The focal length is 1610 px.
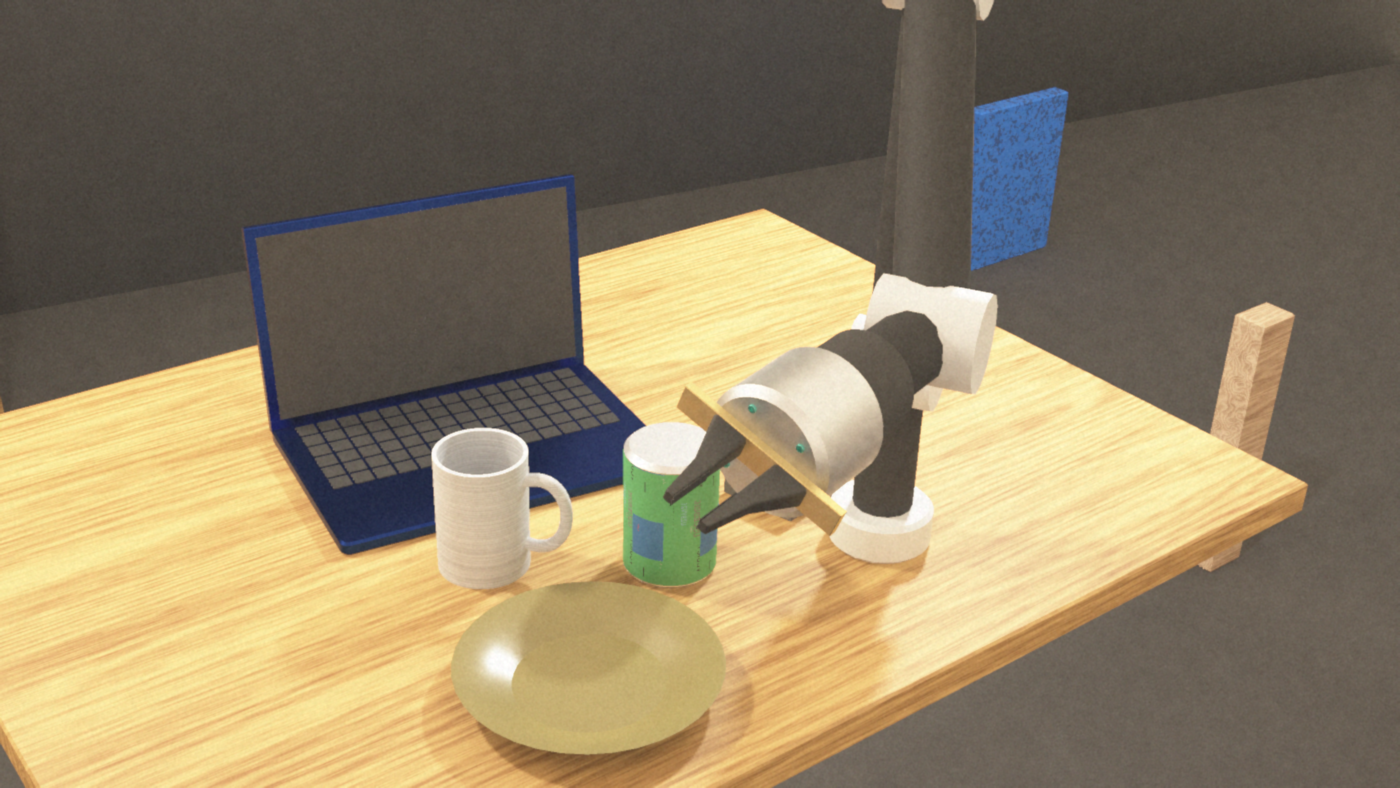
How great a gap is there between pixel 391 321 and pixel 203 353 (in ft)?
6.670

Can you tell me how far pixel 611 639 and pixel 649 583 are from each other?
0.075 metres

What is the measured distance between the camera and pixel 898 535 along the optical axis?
4.159 feet

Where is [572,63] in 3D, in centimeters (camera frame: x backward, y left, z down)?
(-386.5, 30.5, -79.2)

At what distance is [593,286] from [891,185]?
614mm

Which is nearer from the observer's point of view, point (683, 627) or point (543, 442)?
point (683, 627)

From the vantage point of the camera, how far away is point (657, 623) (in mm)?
1186

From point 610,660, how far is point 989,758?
4.239 ft

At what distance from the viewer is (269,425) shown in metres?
1.417

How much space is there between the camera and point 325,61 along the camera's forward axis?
3559 mm

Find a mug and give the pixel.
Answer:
[488, 508]

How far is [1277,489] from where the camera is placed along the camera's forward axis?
1402 millimetres

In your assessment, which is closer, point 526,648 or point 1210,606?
point 526,648

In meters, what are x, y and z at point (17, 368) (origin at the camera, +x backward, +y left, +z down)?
(-3.242, 1.371, -0.051)

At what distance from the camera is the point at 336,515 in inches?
51.14

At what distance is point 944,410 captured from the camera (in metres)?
1.508

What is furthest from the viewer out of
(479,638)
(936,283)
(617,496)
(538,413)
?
(538,413)

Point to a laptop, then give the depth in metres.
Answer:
(428, 350), 1.460 metres

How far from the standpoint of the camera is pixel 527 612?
1.188 meters
